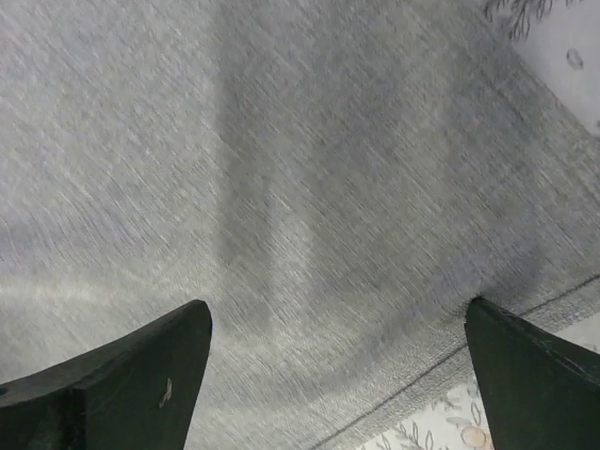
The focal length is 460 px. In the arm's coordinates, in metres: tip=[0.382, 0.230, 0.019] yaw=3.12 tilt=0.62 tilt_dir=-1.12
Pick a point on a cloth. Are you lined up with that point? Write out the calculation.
Cloth: at (301, 158)
Where the gripper would land if lowered vertically: (353, 291)
Offset right in the picture ≈ -0.018 m
Offset up in the picture ≈ 0.047 m
Picture right, in the arm's axes = (cos(yaw), sin(yaw)) = (cos(3.12), sin(3.12)) = (-1.000, 0.022)
Picture up, in the arm's axes = (-sin(yaw), cos(yaw)) = (-0.022, -1.000)
Move = offset right · picture right + offset up · picture up = -0.018 · (-1.000, 0.022) + 0.047 · (-0.022, -1.000) = (0.017, -0.047) m
Target = tip + move = (0.382, 0.230) + (0.017, -0.047) = (0.399, 0.183) m
Length of the move = √(0.017² + (-0.047)²) = 0.050 m
Lined up (within 0.02 m)? 0.050 ≥ 0.02, so no
